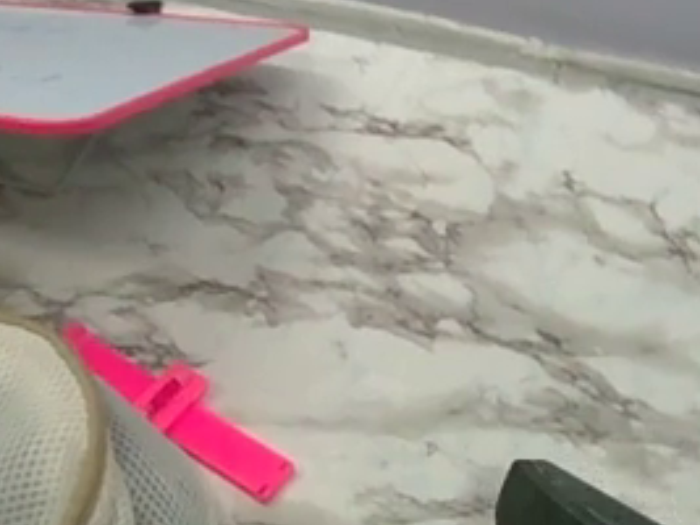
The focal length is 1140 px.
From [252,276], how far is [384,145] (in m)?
0.129

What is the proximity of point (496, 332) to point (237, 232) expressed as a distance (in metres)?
0.168

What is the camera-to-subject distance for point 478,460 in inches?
22.31

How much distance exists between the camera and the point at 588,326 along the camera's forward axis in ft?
2.024

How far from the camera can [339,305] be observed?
2.096 feet

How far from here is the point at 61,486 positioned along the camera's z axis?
463mm

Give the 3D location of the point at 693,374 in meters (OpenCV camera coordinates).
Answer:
(0.169, 0.057, 0.592)

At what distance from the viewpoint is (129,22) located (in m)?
0.736

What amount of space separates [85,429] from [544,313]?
0.873 feet

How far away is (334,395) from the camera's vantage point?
59.8 cm

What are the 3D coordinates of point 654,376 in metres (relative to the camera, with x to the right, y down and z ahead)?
(0.151, 0.059, 0.594)

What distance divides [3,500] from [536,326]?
0.297 m

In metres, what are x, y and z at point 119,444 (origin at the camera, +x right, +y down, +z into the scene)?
(-0.103, 0.081, 0.493)

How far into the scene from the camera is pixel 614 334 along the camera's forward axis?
61.2cm

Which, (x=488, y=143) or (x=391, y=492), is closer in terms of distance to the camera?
(x=391, y=492)

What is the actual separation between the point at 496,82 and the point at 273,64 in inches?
5.91

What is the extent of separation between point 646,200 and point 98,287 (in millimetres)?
319

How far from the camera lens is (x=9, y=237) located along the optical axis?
69.6cm

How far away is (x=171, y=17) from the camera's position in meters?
0.772
